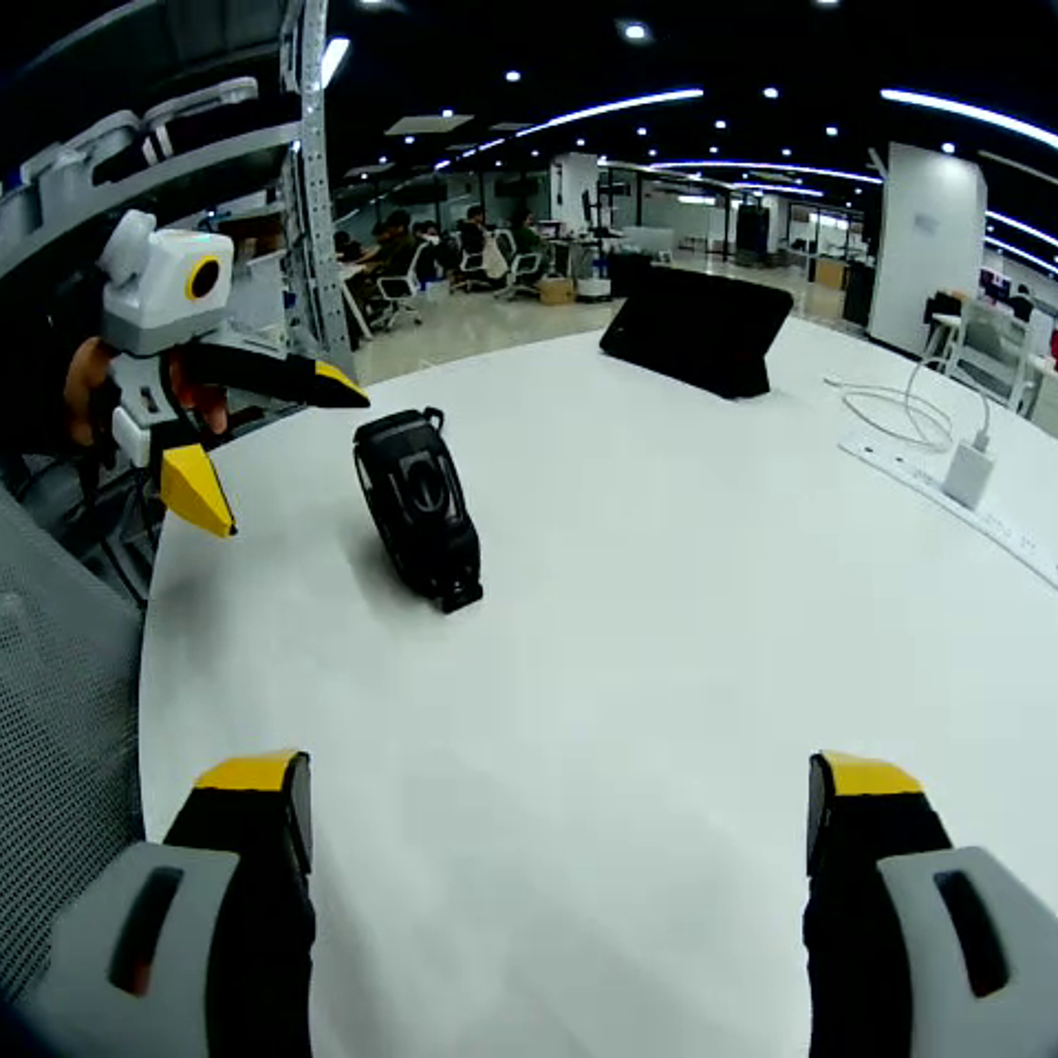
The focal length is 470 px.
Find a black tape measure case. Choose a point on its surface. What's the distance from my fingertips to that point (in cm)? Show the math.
Where the fingertips would meet: pixel (558, 755), depth ≈ 12.5 cm
Black tape measure case: pixel (406, 472), depth ≈ 22.0 cm
Ahead = object depth − fingertip depth = 22.0 − 12.5 = 9.5 cm
Right of the fingertips ≈ -7.2 cm
Down from the fingertips ≈ -9.6 cm
Total distance = √(ahead² + right² + down²) = √(9.5² + (-7.2)² + (-9.6)²) = 15.3 cm
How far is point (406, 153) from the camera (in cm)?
447.3
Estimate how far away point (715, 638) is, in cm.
22.0
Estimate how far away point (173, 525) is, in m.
0.332
